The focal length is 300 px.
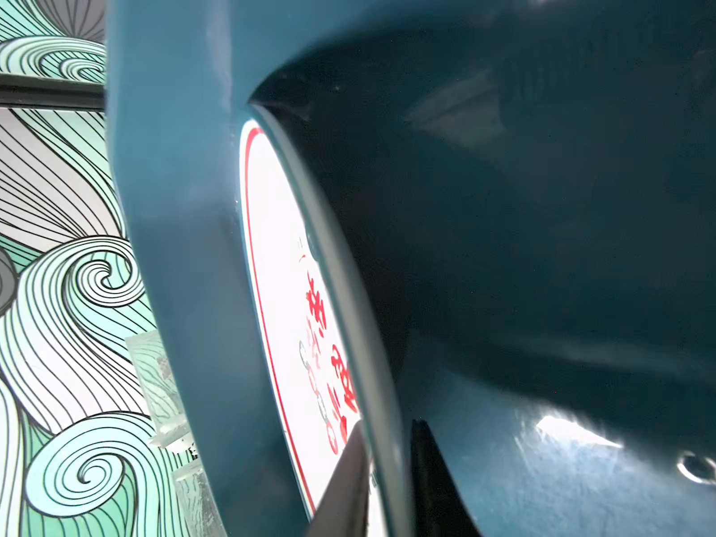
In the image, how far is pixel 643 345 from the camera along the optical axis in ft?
0.212

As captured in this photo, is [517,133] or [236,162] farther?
[236,162]

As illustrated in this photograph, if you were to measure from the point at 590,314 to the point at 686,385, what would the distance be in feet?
0.074

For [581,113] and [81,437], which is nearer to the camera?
[581,113]

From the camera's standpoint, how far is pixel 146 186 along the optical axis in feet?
0.583

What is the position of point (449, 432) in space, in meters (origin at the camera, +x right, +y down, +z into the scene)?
(0.037, 0.061, 0.118)

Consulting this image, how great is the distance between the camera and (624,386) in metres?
0.070

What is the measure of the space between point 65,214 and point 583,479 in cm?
69.8

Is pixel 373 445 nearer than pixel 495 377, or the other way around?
pixel 373 445

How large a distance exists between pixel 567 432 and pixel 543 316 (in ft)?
0.113

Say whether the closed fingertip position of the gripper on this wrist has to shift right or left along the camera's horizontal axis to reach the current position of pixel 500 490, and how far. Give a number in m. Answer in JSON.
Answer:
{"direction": "right", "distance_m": 0.044}

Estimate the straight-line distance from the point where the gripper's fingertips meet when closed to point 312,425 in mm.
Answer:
104

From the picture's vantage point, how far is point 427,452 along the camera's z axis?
7.9cm

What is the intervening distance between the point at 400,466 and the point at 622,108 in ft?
0.288

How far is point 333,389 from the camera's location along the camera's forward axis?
145 millimetres

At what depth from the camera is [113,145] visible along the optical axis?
14.7cm

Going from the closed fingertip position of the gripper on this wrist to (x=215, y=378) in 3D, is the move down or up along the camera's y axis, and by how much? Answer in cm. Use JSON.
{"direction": "down", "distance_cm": 2.3}

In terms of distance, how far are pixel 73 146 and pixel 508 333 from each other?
0.692 m

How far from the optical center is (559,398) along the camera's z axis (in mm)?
84

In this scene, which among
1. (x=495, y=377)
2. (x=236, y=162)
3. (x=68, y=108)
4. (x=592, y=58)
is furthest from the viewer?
(x=68, y=108)

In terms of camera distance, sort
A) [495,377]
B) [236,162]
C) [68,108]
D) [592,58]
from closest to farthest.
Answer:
[592,58], [495,377], [236,162], [68,108]

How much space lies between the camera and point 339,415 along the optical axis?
0.461 ft

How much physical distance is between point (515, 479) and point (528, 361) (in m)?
0.046

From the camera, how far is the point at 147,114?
131 millimetres

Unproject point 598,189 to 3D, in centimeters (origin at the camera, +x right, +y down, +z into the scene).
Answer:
(5.4, -1.7, 6.2)

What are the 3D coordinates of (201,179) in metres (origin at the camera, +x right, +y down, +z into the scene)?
(-0.091, -0.049, 0.188)

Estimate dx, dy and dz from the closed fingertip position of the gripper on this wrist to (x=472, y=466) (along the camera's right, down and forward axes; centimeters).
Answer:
(3.6, 2.3, 2.0)
